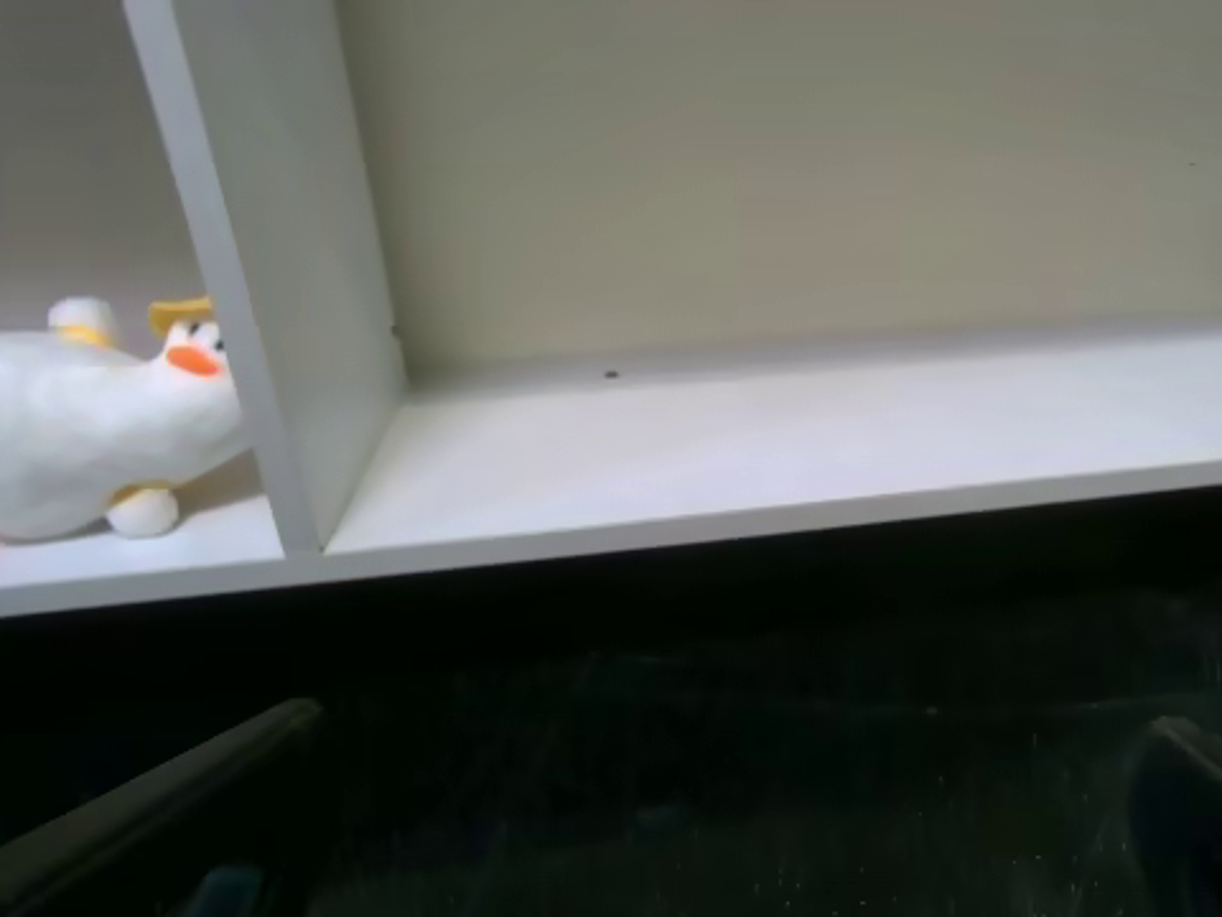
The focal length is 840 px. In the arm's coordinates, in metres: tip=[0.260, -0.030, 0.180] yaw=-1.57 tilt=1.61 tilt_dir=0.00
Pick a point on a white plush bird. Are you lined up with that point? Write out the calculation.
White plush bird: pixel (64, 436)
Spot straight below the gripper: below the picture
Offset right in the picture ~ -0.235 m
Offset up in the picture ~ 0.180 m
Picture right, in the arm's axes = (cos(yaw), sin(yaw)) = (cos(-1.57), sin(-1.57)) = (0.001, -1.000)
Picture up, in the arm's axes = (-sin(yaw), cos(yaw)) = (1.000, 0.001)
Move = offset right * picture right + offset up * picture up = -0.235 * (0.001, -1.000) + 0.180 * (1.000, 0.001) = (0.180, 0.235) m
Goal = tip + move = (0.260, -0.030) + (0.180, 0.235) = (0.440, 0.205) m
Length of the move = sqrt(0.180**2 + 0.235**2) = 0.296 m
Lined up (within 0.02 m)? 0.296 >= 0.02, so no
